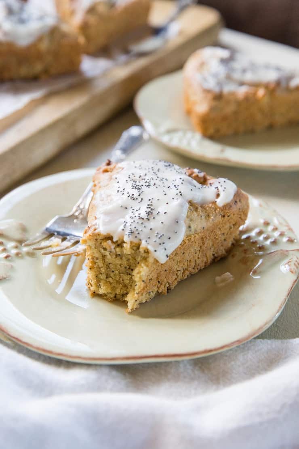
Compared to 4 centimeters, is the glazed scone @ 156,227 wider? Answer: Yes.
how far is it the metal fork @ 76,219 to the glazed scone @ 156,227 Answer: I'd say 7.1 centimeters.
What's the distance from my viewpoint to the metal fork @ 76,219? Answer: Roughly 47.8 centimeters from the viewpoint.
